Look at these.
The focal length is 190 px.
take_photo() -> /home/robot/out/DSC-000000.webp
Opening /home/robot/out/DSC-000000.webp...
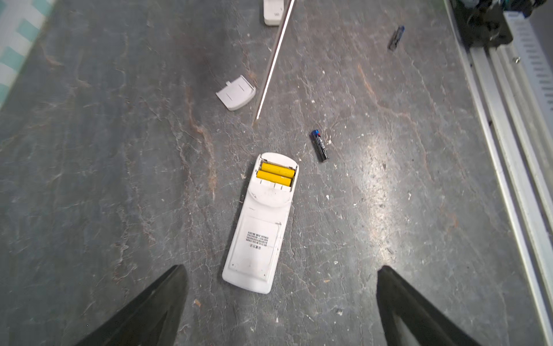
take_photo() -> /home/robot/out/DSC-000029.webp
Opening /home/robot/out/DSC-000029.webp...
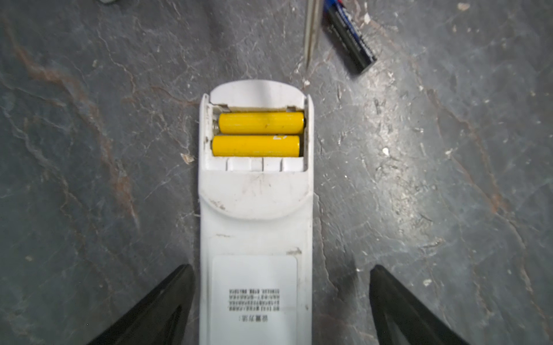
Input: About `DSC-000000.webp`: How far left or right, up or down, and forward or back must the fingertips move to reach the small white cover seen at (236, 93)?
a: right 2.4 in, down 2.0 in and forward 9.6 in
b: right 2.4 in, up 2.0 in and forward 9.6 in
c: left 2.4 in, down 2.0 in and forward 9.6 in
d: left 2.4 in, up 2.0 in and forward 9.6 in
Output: d
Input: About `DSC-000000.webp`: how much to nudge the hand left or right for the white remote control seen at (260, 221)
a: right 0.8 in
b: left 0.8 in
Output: b
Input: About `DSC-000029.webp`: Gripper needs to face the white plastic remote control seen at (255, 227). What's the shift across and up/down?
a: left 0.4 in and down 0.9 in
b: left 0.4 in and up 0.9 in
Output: b
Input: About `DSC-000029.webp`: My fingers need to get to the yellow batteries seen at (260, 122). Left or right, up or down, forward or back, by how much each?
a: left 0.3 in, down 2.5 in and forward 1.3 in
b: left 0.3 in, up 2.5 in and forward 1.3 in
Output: b
